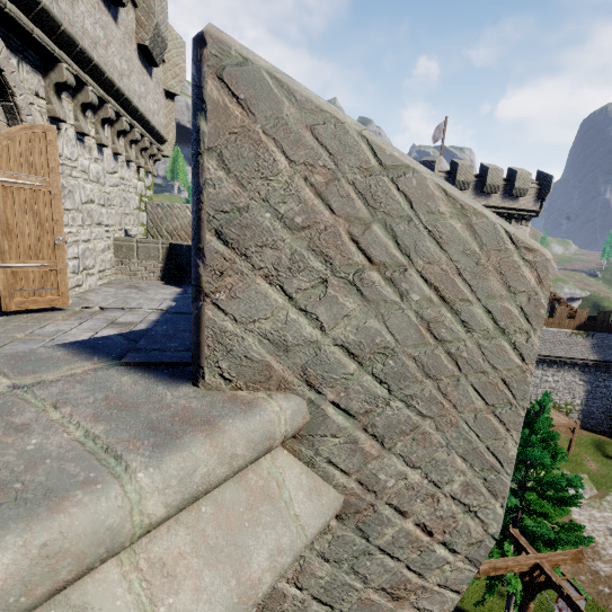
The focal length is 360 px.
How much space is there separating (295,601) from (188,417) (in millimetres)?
952

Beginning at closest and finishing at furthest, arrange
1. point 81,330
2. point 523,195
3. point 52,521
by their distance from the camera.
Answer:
point 52,521, point 81,330, point 523,195

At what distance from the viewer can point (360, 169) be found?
106 cm

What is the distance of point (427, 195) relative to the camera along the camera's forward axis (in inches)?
43.4

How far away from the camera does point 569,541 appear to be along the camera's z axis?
13110 mm

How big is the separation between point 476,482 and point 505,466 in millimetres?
135

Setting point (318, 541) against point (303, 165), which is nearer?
point (303, 165)

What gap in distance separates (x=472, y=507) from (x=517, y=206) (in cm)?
3310

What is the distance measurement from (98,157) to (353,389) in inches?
369

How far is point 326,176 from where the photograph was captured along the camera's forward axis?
1045mm

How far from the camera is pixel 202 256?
3.44ft

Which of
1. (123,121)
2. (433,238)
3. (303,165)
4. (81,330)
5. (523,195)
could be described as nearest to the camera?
(303,165)

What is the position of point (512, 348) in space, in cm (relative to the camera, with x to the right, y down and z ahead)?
(74, 15, 126)

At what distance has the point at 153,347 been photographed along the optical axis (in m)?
1.44

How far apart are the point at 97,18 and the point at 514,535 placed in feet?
60.1

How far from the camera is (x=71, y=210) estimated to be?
23.6ft

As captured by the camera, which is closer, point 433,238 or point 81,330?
point 433,238

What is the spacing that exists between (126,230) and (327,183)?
10.8 meters

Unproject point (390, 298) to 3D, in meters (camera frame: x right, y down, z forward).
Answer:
(0.27, -0.03, 1.15)

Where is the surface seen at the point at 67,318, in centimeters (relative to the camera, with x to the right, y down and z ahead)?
(-368, 20, 574)

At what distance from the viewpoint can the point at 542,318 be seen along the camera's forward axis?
1.26 m

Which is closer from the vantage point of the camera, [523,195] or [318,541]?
[318,541]

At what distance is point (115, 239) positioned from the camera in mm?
9447
